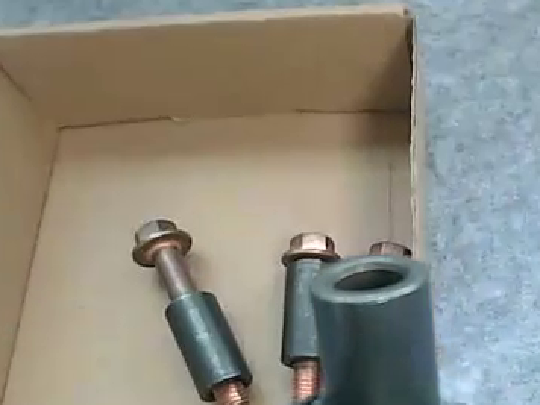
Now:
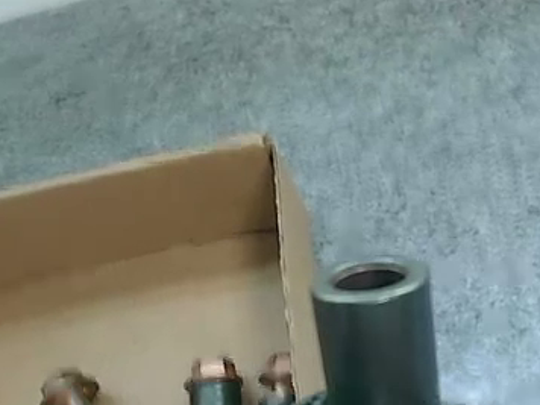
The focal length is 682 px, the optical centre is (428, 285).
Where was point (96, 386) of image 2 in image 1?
[189, 241]
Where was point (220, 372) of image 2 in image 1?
[322, 251]
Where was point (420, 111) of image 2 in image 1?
out of view
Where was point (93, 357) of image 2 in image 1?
[188, 210]
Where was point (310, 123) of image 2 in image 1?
[438, 6]
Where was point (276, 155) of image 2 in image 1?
[415, 31]
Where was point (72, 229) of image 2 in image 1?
[185, 74]
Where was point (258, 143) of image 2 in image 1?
[399, 14]
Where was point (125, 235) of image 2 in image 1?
[236, 91]
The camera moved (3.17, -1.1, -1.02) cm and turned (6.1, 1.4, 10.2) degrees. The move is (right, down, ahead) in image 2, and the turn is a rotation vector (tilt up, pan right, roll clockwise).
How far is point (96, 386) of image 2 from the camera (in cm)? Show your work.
Match in image 1: (189, 241)
Lens distortion: small
Without the rotation = (189, 241) rotated by (-6.1, -1.4, -10.2) degrees = (172, 358)
Shift in x = 172 − 96 = 76 px
Pixels from centre = 172 − 428 = -256 px
Depth = (focal length × move right − pixels from centre × move ahead) / shift = (682 × 3.17 − (-256) × (-1.02)) / 76 = (2161.94 − 261.12) / 76 = 1900.82 / 76 = 25.0 cm
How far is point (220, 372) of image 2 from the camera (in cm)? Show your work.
Match in image 1: (322, 251)
Lens distortion: small
Without the rotation = (322, 251) rotated by (-6.1, -1.4, -10.2) degrees = (307, 344)
Shift in x = 307 − 220 = 87 px
Pixels from centre = 307 − 428 = -121 px
Depth = (focal length × move right − pixels from centre × move ahead) / shift = (682 × 3.17 − (-121) × (-1.02)) / 87 = (2161.94 − 123.42) / 87 = 2038.52 / 87 = 23.4 cm
